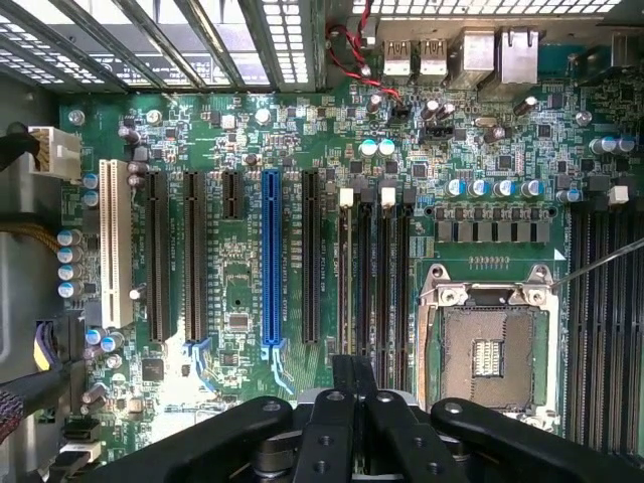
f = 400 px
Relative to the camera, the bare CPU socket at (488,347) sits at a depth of 21.2 centimetres.
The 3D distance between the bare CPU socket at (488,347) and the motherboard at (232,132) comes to 18.0 centimetres.
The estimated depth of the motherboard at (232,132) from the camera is 21.1 centimetres.
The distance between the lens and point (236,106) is 21.1 centimetres.
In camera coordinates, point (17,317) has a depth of 19.3 centimetres.
